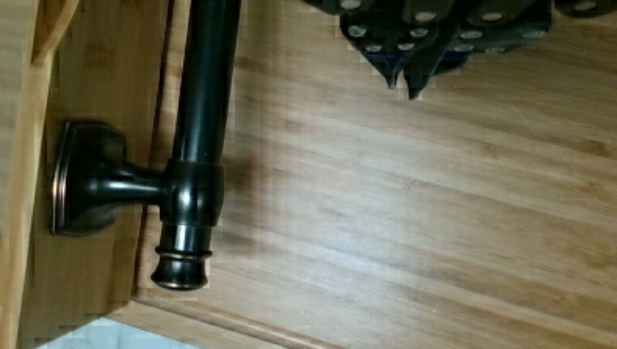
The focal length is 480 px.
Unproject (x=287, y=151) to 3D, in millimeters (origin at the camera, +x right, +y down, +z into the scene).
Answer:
(-12, -14, 280)

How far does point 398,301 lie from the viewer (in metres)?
0.271

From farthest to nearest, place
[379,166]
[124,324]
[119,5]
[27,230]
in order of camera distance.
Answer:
[124,324] > [379,166] > [119,5] > [27,230]

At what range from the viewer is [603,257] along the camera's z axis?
0.255 meters

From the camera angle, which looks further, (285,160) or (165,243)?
(285,160)

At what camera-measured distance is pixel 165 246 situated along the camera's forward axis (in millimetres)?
213

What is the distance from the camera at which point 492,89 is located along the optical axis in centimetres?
26.3

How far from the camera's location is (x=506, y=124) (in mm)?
262

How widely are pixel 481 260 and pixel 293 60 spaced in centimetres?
15.4

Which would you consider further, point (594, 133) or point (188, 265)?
point (594, 133)

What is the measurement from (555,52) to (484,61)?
0.036 metres

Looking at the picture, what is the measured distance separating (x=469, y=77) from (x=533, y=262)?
0.347 ft

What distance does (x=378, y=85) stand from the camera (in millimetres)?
272

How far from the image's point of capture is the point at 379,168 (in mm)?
272

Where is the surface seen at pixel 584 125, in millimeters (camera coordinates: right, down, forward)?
(147, -26, 256)

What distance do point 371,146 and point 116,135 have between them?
0.134 m

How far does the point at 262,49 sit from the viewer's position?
28.2 centimetres

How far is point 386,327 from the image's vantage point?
272mm

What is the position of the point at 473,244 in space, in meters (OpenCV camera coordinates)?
(0.090, 0.039, 0.265)

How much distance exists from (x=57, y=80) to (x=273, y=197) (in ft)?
0.421

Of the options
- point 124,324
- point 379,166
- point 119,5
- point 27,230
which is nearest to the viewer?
point 27,230

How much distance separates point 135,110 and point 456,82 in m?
0.175

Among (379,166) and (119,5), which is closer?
(119,5)
